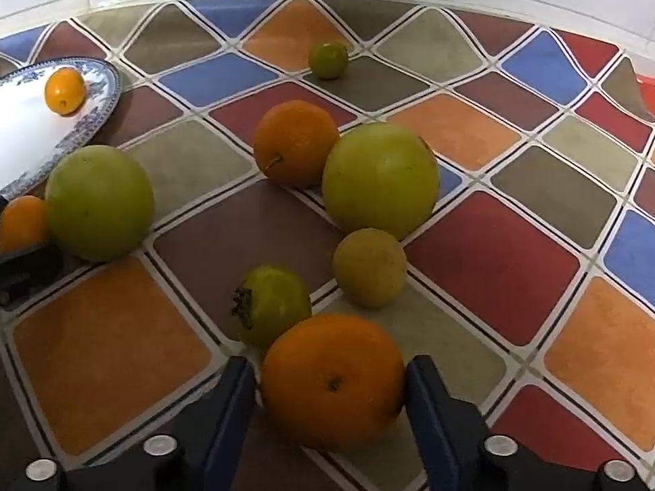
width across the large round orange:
1.5 in
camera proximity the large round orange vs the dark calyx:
the large round orange
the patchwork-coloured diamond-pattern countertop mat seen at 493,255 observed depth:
7.1 in
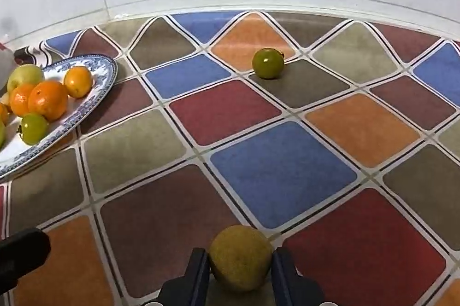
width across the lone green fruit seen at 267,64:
1.1 in
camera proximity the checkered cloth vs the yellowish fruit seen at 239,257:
the yellowish fruit
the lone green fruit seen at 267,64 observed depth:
9.0 in
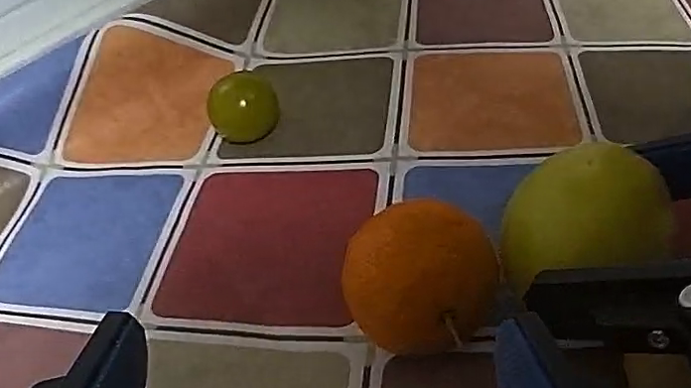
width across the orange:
1.6 in
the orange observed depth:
5.6 in
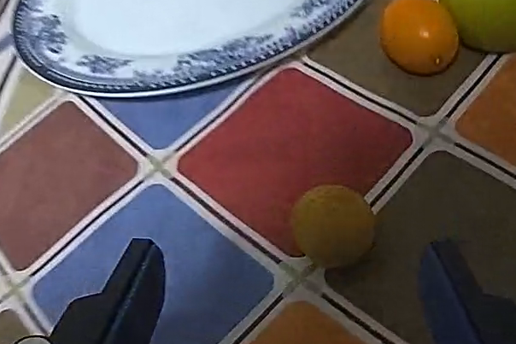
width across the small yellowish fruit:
1.0 in
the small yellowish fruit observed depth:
6.1 in
